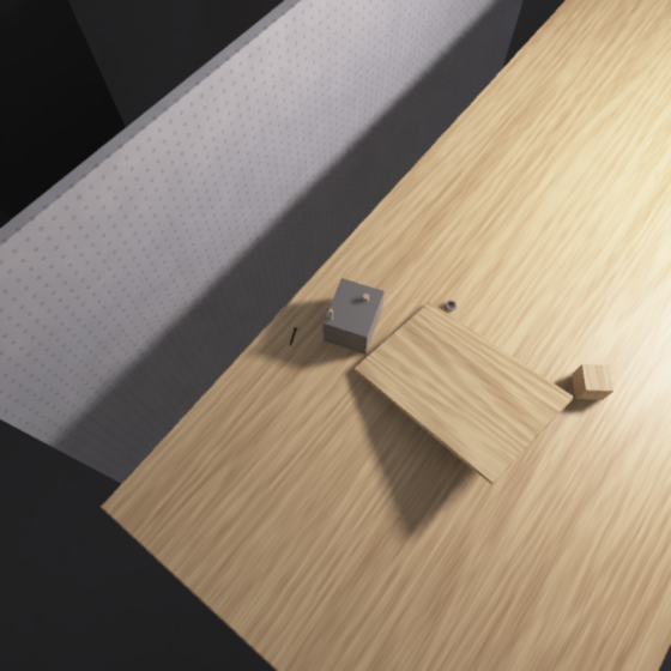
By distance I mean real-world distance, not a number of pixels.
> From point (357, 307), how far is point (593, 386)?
34.1 cm.
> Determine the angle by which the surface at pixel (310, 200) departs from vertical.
0 degrees.
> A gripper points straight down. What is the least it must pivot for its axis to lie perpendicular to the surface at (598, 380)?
0 degrees.
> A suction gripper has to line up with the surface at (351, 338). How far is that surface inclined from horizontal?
89 degrees.
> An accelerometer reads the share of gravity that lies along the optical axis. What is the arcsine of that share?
65 degrees.
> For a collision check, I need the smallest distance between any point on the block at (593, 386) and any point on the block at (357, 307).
29.1 cm.
